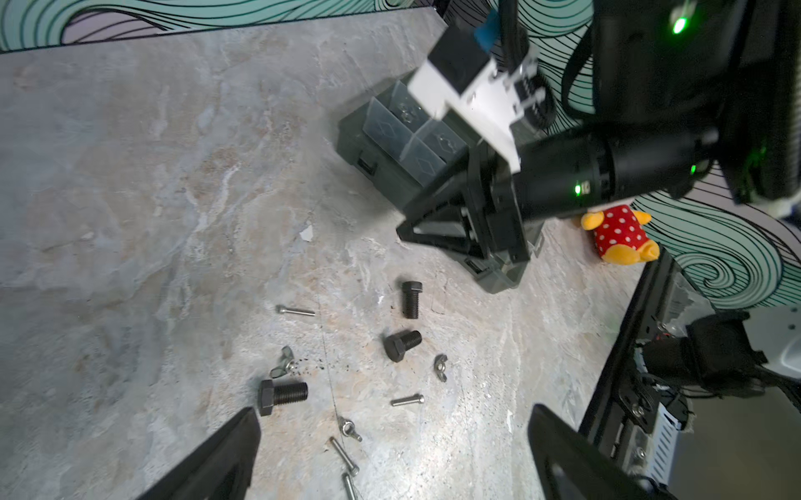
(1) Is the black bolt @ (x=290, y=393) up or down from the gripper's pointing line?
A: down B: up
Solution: A
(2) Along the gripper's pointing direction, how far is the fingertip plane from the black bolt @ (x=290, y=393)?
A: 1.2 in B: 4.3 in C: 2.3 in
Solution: B
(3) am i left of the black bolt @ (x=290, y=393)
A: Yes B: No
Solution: B
